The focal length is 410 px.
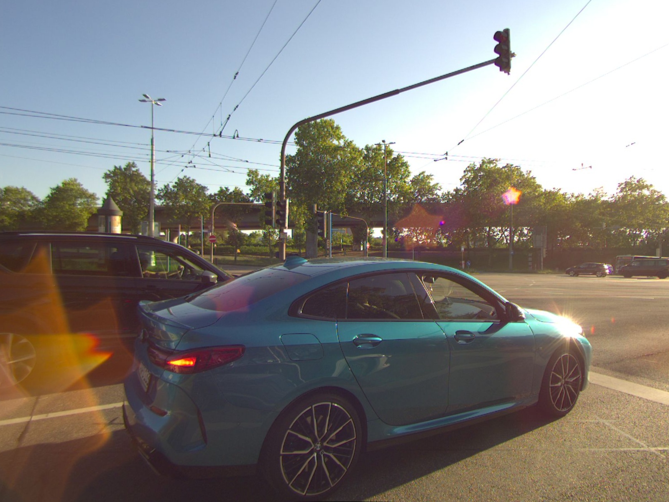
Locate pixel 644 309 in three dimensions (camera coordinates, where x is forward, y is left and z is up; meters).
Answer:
(11.33, -8.74, -1.59)

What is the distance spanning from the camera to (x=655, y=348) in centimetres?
663

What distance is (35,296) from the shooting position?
174 inches

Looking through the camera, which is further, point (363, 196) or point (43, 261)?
point (363, 196)

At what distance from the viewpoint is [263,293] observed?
2534mm

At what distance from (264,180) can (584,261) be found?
5749 centimetres

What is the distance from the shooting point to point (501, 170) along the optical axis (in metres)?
69.0

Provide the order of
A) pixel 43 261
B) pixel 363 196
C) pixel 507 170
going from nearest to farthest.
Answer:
pixel 43 261, pixel 363 196, pixel 507 170

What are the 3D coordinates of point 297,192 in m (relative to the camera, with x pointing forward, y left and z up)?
(48.79, 4.25, 6.62)

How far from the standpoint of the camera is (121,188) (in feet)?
224

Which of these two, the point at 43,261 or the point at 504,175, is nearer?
the point at 43,261

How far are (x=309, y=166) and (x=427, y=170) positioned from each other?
3636 cm

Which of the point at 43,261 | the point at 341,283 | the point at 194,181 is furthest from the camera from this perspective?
the point at 194,181

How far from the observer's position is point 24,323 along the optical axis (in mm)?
4630

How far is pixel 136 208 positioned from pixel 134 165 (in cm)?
708

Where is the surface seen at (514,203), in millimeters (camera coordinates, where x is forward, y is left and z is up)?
(66576, -29612, 7395)

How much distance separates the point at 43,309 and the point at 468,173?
247ft

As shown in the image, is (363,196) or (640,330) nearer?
(640,330)

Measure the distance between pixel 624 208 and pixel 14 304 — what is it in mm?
94114

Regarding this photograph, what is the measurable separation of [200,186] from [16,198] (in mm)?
35982

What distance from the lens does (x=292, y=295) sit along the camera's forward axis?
2.68 metres

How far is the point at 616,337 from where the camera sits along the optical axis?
25.0 feet

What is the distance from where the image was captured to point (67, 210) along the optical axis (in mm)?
75742
